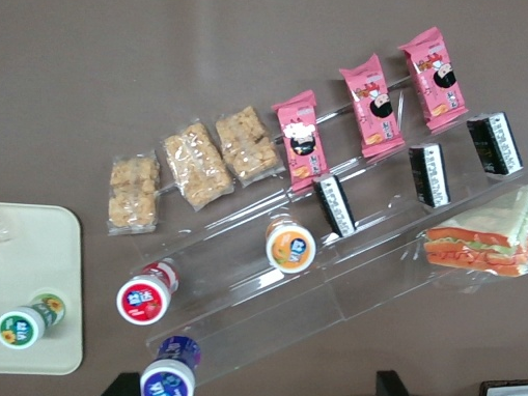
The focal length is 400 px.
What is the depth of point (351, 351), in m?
0.659
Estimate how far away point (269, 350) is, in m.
0.648
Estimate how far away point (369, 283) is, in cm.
63.9
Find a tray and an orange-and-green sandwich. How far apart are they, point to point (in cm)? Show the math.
Tray: pixel (24, 265), depth ≈ 59.5 cm
Orange-and-green sandwich: pixel (496, 237), depth ≈ 38.4 cm
Gap in the image plane ≈ 59.9 cm
Depth gap = 59.5 - 38.4 = 21.1 cm
Distance = √(gap in the image plane² + depth gap²) = √(59.9² + 21.1²) = 63.5 cm
